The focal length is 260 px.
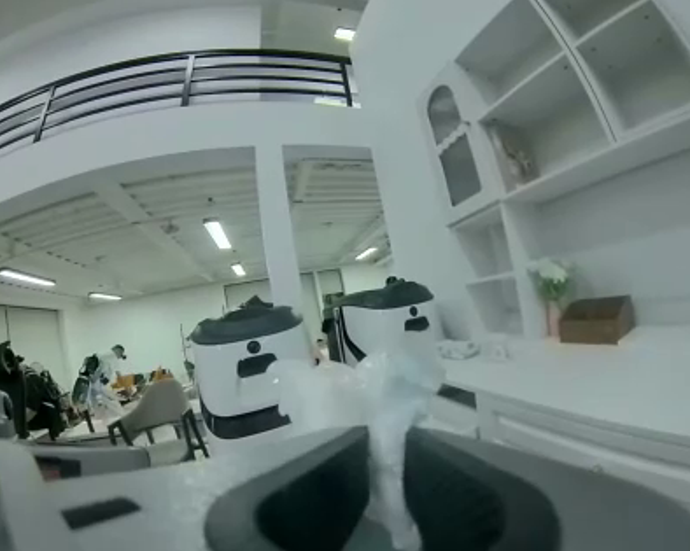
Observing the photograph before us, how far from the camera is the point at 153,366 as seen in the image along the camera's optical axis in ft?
13.868

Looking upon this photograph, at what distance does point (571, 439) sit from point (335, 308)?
1.285m

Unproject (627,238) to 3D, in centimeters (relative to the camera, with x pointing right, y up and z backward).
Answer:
(85.3, 14.0, -53.8)

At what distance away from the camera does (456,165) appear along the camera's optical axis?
3.146ft

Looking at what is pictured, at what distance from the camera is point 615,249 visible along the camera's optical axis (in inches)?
22.82

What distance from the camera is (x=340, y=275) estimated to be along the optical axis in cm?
459.2

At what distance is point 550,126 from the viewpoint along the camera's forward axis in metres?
0.735

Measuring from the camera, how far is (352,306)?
1355mm

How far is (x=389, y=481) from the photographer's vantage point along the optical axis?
0.092 meters

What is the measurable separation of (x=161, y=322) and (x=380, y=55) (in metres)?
5.067

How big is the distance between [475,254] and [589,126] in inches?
25.89

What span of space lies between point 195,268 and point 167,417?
3501mm

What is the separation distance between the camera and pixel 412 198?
1.704m

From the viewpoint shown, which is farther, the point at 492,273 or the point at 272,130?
the point at 272,130

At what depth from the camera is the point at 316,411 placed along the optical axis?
0.118m

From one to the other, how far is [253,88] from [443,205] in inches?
87.50

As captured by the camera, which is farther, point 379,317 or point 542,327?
point 379,317

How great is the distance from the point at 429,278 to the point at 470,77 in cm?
112.9

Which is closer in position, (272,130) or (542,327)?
(542,327)

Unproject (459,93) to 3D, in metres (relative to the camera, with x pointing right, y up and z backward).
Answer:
(0.413, 0.720, -0.867)

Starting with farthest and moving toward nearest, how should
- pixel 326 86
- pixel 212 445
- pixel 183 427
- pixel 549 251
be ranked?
pixel 326 86 → pixel 183 427 → pixel 212 445 → pixel 549 251

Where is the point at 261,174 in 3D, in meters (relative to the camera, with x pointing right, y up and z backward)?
(-0.622, 0.747, -1.923)

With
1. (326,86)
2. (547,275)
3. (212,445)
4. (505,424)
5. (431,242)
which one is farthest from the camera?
(326,86)
